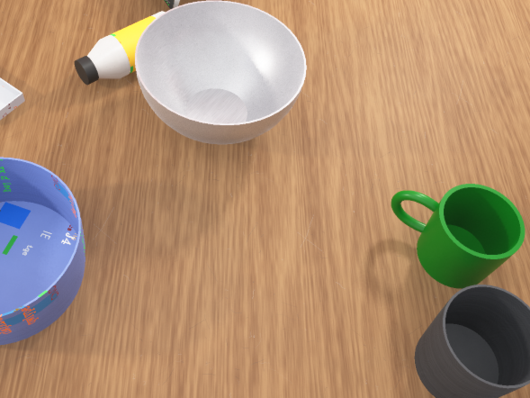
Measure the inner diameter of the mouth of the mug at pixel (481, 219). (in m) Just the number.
0.07
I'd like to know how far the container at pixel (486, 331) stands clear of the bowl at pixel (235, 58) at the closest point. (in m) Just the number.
0.23
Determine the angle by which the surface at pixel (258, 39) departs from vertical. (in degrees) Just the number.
21
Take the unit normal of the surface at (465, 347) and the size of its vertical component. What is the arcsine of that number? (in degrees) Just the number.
90
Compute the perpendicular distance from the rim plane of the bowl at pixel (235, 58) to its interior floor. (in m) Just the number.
0.09
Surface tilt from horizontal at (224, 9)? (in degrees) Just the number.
85
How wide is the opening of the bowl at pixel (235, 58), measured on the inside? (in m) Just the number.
0.17
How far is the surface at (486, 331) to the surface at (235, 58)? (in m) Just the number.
0.40
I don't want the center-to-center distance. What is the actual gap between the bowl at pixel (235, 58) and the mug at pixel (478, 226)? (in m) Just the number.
0.14
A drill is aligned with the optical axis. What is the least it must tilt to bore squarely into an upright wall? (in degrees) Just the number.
57
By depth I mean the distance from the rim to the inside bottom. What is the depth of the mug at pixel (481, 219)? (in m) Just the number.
0.07
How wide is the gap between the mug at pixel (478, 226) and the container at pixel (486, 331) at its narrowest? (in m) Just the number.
0.03
